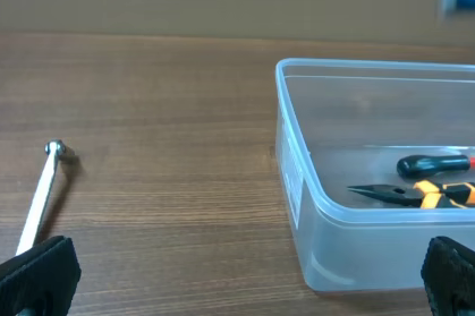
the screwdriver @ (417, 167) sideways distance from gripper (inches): right: 6
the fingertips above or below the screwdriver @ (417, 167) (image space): below
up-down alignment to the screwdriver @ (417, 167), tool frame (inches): down: 5
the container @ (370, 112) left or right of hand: right
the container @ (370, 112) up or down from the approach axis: down
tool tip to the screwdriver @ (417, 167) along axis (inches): 9
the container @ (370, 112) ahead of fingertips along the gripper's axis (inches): 10
